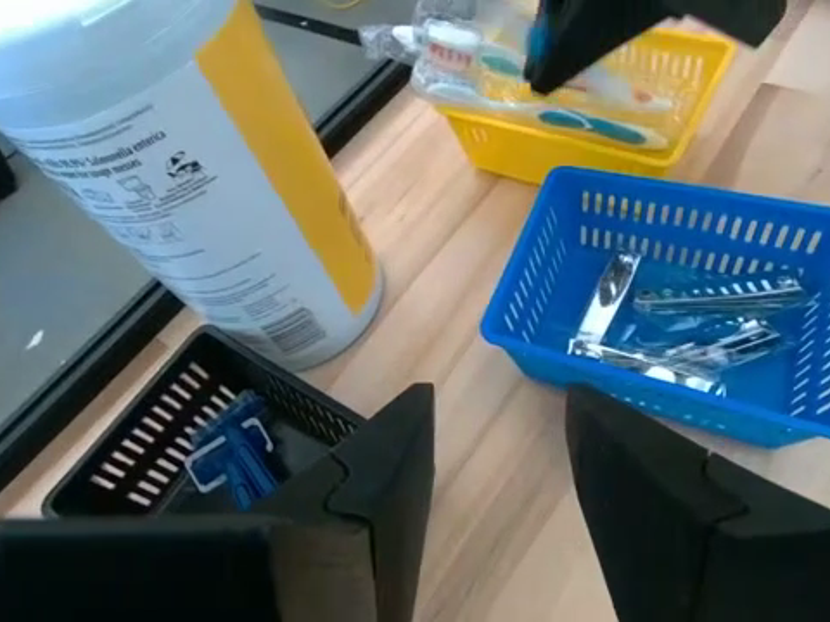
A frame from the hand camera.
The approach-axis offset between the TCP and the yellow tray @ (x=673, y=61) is 29.1 cm.
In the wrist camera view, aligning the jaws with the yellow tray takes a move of 12.9 cm to the right and 8.7 cm up.
